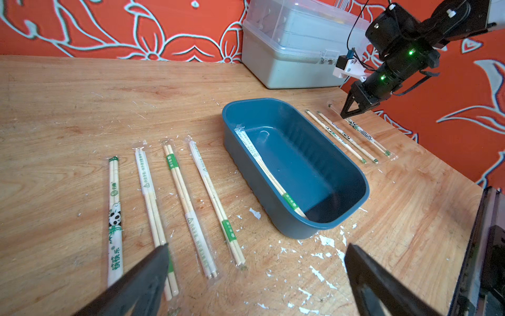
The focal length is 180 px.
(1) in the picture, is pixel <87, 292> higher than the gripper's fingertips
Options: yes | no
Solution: no
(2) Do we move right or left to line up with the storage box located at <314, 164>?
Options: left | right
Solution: right
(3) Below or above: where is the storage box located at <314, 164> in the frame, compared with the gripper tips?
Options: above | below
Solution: above
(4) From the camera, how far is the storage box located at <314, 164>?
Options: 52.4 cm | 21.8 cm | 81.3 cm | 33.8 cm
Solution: 33.8 cm
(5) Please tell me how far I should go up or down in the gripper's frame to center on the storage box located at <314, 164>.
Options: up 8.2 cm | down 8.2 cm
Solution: down 8.2 cm
